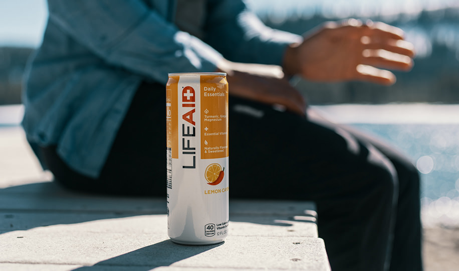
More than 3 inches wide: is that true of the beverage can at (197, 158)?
no
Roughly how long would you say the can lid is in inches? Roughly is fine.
about 2 inches
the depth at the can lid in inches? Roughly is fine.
about 24 inches
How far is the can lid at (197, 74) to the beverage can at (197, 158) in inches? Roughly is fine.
about 3 inches
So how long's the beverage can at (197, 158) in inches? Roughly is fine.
about 6 inches
